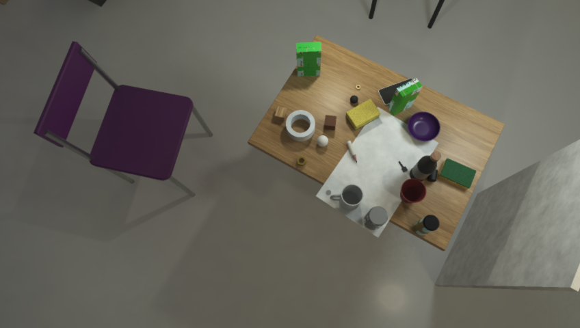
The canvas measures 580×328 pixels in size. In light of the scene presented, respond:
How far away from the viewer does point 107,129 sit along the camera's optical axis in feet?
6.48

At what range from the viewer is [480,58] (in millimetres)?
2492

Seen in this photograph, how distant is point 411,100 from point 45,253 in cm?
214.0

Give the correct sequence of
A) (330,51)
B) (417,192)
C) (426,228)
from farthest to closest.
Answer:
(330,51) → (417,192) → (426,228)

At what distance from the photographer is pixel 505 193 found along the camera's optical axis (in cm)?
181.7

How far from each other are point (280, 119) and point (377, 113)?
0.38 meters

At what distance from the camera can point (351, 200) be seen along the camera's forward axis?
1.47 m

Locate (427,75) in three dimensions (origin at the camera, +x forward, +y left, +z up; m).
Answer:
(2.477, -0.854, 0.549)

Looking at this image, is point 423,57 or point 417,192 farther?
point 423,57

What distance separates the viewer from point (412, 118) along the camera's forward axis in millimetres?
1531

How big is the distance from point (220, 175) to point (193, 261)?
1.673 feet

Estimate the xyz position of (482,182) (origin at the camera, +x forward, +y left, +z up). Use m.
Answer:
(2.271, -1.093, -0.107)

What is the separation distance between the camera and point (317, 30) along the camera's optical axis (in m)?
2.61

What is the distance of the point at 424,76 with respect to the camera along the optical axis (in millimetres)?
2475

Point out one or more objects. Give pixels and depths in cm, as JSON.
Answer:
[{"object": "mug", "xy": [350, 197], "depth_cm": 147.1}, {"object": "block", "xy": [280, 113], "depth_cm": 155.4}, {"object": "cup", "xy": [412, 190], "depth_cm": 146.7}]

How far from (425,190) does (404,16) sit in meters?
1.63

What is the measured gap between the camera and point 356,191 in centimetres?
144.2

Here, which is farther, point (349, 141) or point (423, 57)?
point (423, 57)
